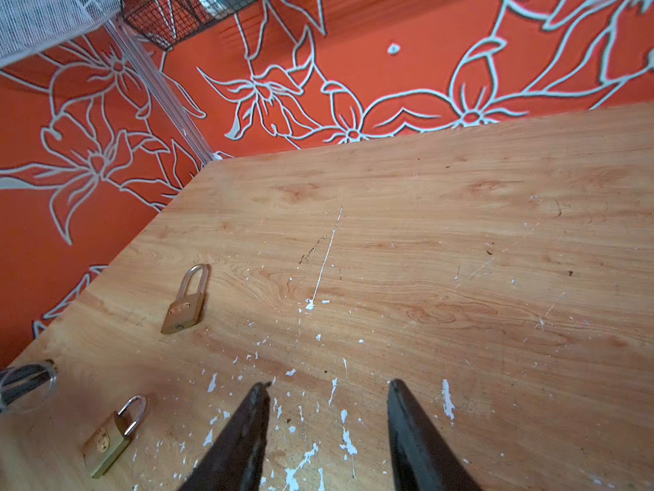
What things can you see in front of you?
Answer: Two padlocks, a partly visible dark and clear object, a wire basket, and gripper fingers.
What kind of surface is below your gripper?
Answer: It is a wood-grain surface with scratches and white chipped marks.
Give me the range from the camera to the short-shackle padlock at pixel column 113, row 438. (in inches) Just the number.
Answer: 12.3
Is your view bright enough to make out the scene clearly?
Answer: Yes, the scene is well lit and its details are easy to make out.
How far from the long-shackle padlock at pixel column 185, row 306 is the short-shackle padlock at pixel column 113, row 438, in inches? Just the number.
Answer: 6.2
